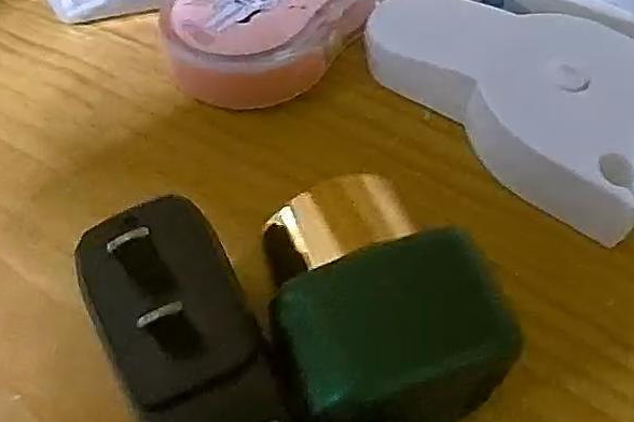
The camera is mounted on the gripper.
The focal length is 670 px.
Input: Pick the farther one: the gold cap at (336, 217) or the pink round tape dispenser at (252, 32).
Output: The pink round tape dispenser
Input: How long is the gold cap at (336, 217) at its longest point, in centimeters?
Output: Approximately 2.6cm
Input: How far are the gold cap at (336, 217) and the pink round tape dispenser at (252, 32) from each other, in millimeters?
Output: Approximately 70mm
